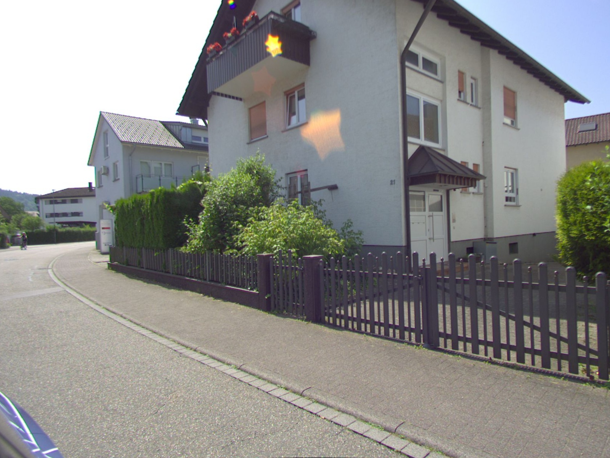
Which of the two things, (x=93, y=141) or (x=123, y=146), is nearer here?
(x=123, y=146)

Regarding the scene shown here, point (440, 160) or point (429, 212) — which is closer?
point (440, 160)

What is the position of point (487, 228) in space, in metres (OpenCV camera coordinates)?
(6.02, -0.01, 12.31)

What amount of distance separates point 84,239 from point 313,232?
65.6m

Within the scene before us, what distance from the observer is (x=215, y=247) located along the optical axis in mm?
8775

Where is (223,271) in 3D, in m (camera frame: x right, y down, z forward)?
(-1.67, 0.85, 7.95)

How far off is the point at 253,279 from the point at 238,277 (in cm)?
30

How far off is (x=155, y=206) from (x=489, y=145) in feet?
34.3

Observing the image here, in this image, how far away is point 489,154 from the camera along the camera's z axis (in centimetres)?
1219

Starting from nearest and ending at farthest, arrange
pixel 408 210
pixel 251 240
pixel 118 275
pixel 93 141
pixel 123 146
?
pixel 251 240
pixel 408 210
pixel 118 275
pixel 123 146
pixel 93 141

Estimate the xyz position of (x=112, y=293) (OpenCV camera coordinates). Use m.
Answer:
(-4.88, 1.59, 9.90)

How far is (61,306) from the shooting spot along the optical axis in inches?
326

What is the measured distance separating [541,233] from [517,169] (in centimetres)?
330

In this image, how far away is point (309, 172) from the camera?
12022 millimetres

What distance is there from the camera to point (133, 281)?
11.7 meters

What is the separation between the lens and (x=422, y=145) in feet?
33.6

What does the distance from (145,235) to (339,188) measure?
599 centimetres

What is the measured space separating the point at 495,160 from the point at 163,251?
10.7 m

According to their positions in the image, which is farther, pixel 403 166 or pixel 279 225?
pixel 403 166

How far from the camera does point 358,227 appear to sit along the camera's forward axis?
10481 mm

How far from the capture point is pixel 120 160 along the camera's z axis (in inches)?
1048

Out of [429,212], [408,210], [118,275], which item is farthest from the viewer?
[118,275]

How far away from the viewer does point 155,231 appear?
35.3ft
